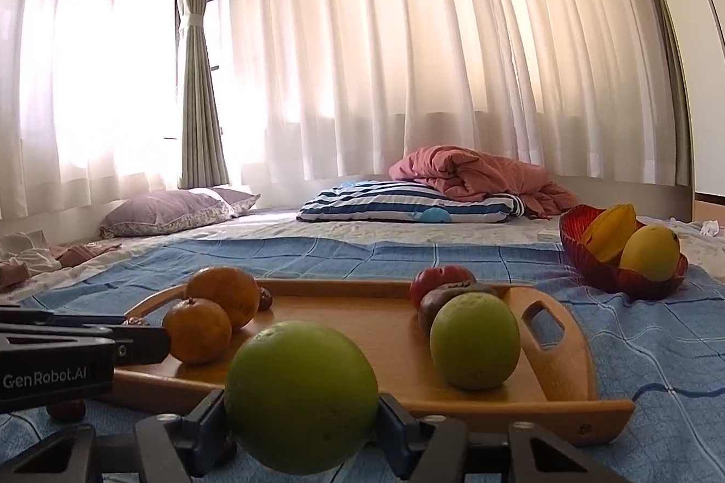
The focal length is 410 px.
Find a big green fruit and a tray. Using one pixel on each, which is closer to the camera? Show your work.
Big green fruit: at (302, 394), depth ≈ 11.0 cm
Tray: at (361, 313), depth ≈ 39.6 cm
Comparison: 11.0 < 39.6
Closer: big green fruit
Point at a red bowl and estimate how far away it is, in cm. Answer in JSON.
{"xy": [595, 269], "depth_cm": 42.7}
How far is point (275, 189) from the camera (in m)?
1.898
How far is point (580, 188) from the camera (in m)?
1.395
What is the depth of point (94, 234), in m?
1.457
